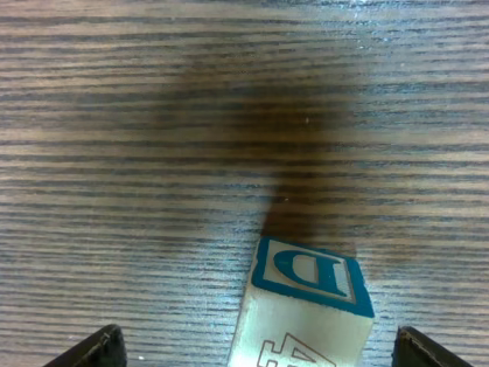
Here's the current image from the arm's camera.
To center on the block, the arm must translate right.
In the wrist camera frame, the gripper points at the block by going up.
